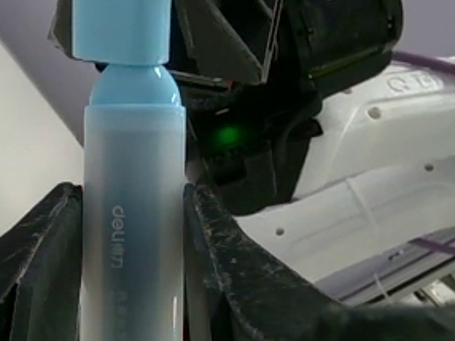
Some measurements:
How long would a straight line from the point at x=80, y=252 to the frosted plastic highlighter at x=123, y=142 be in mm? ~25 millimetres
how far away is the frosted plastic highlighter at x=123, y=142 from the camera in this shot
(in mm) ~135 millimetres
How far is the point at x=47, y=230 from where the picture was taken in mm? ~107 millimetres
